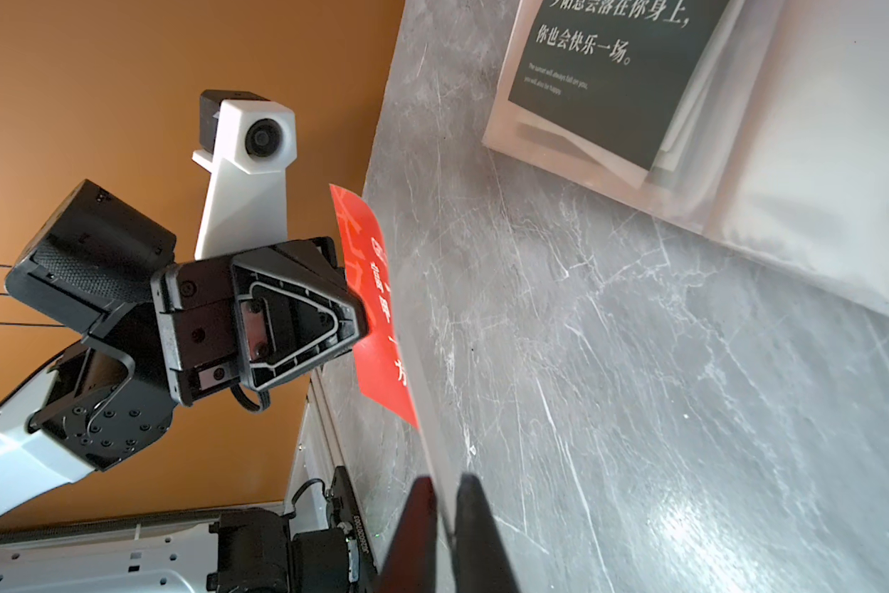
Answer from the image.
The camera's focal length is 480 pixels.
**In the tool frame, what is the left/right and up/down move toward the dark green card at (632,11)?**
Right by 9.6 cm, up by 7.1 cm.

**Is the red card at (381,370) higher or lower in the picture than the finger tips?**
Higher.

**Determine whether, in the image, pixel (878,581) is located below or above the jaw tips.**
Below.

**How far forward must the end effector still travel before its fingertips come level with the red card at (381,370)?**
10.0 cm.

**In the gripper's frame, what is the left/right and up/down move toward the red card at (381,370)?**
Left by 2.9 cm, down by 5.8 cm.

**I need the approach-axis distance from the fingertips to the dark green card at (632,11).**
20.9 cm.

